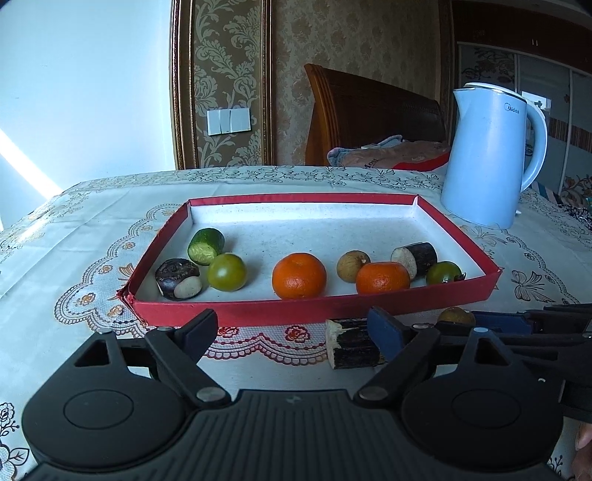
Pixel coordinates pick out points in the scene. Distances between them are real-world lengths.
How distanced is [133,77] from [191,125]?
0.899 ft

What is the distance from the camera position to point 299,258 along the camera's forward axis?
0.218m

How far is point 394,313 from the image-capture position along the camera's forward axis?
8.07 inches

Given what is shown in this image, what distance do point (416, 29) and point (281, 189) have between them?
2.318m

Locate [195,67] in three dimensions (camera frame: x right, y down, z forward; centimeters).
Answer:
(-32.5, -59.4, 74.1)

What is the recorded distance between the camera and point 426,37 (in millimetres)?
1751

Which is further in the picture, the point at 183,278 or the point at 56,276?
the point at 56,276

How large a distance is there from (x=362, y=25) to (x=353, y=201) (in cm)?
156.4

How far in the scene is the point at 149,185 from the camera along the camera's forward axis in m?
0.529

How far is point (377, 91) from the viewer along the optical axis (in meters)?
1.421

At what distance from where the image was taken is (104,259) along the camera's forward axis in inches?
10.85

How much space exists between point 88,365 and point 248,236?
0.264m

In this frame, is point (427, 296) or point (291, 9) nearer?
point (427, 296)

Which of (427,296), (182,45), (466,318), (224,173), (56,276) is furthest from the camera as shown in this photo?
(182,45)

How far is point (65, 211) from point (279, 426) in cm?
59.7

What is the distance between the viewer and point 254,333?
7.82 inches

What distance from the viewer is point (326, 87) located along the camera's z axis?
1115 mm

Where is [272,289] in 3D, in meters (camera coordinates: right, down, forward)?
(-0.018, 0.038, 0.241)

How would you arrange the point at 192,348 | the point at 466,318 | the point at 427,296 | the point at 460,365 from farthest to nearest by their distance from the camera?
the point at 427,296 > the point at 466,318 > the point at 192,348 > the point at 460,365

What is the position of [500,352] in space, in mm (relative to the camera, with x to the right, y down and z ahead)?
(66, 34, 65)

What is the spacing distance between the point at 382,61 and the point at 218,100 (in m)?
1.258

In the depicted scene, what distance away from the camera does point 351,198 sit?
35.8 centimetres

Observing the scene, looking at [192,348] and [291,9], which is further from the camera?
[291,9]
